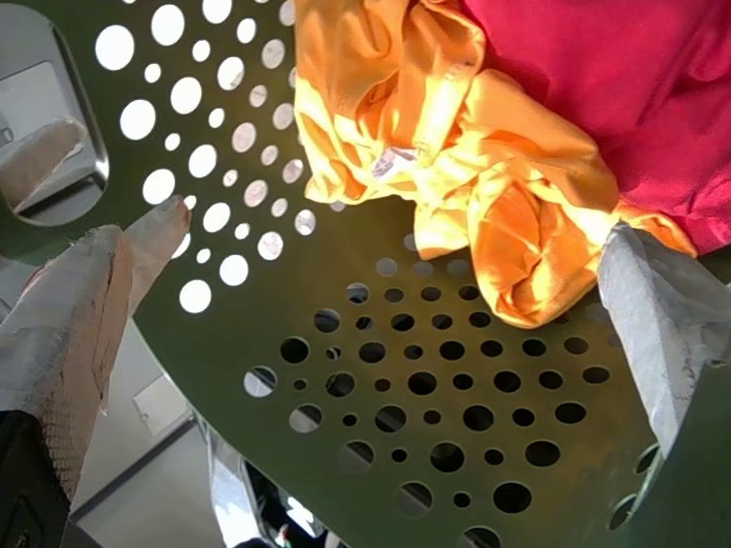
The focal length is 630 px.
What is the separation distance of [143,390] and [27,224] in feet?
3.667

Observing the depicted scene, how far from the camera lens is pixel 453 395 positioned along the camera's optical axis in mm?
366

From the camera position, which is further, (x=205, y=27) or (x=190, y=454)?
(x=190, y=454)

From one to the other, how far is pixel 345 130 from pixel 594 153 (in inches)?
4.78

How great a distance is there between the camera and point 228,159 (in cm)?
34.9

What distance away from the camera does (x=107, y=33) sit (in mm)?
272

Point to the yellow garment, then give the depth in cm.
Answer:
[429,114], 30.0 cm

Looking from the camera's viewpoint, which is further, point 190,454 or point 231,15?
point 190,454

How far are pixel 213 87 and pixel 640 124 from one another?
20.5 centimetres

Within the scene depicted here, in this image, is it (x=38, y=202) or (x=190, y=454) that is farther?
(x=190, y=454)

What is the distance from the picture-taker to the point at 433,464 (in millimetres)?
341

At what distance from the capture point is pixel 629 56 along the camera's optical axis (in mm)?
246

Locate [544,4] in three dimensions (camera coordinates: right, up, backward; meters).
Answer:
(0.069, 0.106, -0.250)

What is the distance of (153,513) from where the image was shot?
4.393 ft

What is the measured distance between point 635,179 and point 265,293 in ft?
0.734

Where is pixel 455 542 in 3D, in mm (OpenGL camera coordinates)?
(43, -130, -305)

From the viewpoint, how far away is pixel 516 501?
32.4 centimetres

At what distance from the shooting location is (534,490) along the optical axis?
319mm
